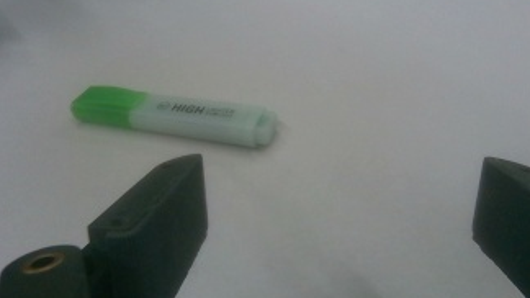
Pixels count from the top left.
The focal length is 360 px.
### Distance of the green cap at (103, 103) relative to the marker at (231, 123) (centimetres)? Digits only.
7.8

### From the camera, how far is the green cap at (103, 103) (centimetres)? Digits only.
20.4

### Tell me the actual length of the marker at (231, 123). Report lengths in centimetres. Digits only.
12.1

